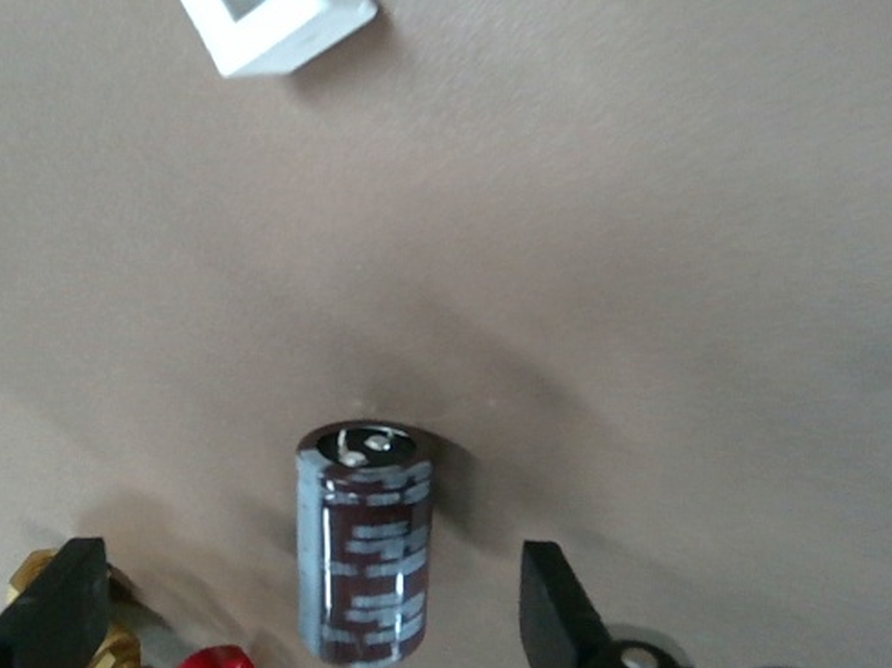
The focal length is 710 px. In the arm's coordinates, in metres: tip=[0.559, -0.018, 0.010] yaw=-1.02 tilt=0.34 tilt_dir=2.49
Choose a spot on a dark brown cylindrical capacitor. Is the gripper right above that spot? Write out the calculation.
Dark brown cylindrical capacitor: at (365, 469)
Where the gripper would land: (313, 579)
Gap right in the picture: about 0.016 m
Gap up in the picture: about 0.034 m
Picture right, in the arm's axes = (cos(yaw), sin(yaw)) = (cos(-1.02), sin(-1.02)) = (0.523, -0.852)
Picture up, in the arm's axes = (-sin(yaw), cos(yaw)) = (0.852, 0.523)
Move = gap right * picture right + gap up * picture up = 0.016 * (0.523, -0.852) + 0.034 * (0.852, 0.523) = (0.037, 0.004) m
Target = tip + move = (0.559, -0.018) + (0.037, 0.004) = (0.596, -0.014) m
Length of the move = sqrt(0.037^2 + 0.004^2) = 0.037 m
Lined up (within 0.02 m)? 0.037 >= 0.02, so no
